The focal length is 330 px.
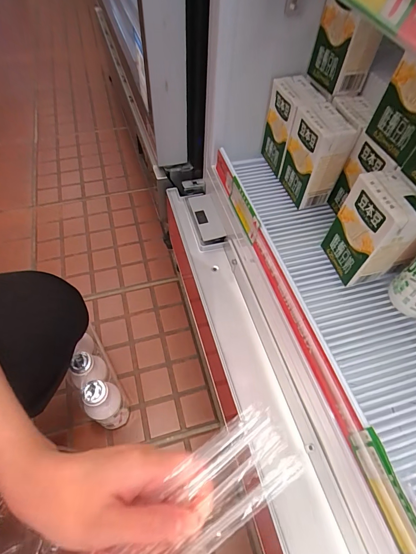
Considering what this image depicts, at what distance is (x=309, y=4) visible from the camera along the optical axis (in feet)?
1.201

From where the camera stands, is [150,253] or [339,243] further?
[150,253]

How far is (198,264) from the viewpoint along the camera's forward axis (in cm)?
50.3

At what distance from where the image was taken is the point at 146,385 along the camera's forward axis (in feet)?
1.925

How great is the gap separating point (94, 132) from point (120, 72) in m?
0.291

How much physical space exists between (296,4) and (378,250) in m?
0.298

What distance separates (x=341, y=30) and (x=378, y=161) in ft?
0.533

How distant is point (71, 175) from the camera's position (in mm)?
874

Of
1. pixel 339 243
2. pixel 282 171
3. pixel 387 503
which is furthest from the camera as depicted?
pixel 282 171

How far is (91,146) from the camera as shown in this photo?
3.109ft

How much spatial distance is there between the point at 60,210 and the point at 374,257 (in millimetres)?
731

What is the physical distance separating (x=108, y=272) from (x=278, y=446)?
583 millimetres

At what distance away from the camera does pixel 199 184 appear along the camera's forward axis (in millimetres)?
563

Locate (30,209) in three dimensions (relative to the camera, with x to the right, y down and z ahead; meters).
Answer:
(-0.441, -0.167, 0.815)

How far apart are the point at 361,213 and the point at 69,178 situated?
0.785 meters

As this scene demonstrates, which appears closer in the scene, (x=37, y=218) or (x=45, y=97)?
(x=37, y=218)

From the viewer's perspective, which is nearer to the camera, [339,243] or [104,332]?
[339,243]

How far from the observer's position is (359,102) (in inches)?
15.35

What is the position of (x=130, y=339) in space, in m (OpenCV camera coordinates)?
(-0.149, 0.121, 0.629)

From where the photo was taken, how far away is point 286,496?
371mm

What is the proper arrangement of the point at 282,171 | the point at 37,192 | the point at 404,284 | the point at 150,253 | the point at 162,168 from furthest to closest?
the point at 37,192 → the point at 150,253 → the point at 162,168 → the point at 282,171 → the point at 404,284

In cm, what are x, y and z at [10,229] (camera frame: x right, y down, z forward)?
(-47.0, -11.4, 77.9)

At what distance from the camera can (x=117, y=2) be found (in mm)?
773
